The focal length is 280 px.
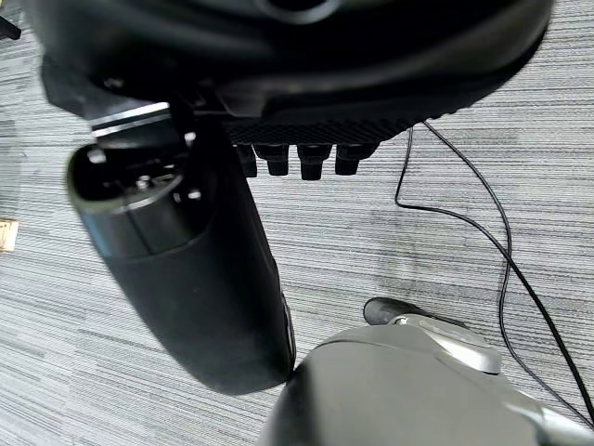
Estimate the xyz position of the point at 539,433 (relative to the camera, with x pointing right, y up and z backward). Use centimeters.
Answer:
(9.2, -7.6, -10.4)

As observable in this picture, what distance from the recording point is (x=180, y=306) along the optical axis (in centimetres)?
6.7

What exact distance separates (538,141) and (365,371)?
0.695 meters

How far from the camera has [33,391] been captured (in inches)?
33.27

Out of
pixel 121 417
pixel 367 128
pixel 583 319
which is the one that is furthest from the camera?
pixel 121 417

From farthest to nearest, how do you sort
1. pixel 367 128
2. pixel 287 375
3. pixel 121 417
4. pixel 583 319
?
1. pixel 121 417
2. pixel 583 319
3. pixel 287 375
4. pixel 367 128

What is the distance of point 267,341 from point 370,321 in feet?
1.910

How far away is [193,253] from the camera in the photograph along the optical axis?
0.061m

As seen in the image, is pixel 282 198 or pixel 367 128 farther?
pixel 282 198

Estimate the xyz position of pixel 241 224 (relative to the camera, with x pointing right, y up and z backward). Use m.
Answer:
(-0.013, 0.002, -0.068)

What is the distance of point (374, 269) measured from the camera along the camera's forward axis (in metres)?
0.634

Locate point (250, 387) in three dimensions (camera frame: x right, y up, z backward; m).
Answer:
(-0.015, -0.052, -0.093)

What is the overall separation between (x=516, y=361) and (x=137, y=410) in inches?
34.82

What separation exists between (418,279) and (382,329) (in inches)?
18.73

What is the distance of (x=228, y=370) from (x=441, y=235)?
2.035 feet

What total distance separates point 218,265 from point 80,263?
1.024 metres

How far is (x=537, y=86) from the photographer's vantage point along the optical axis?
58.4 centimetres

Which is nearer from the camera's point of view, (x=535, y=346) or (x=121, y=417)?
(x=535, y=346)

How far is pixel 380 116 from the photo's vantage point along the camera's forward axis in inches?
2.59

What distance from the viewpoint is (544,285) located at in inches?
21.66

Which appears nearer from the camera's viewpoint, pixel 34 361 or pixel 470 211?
pixel 470 211

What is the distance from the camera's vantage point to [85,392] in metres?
0.783

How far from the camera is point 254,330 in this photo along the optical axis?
0.260ft
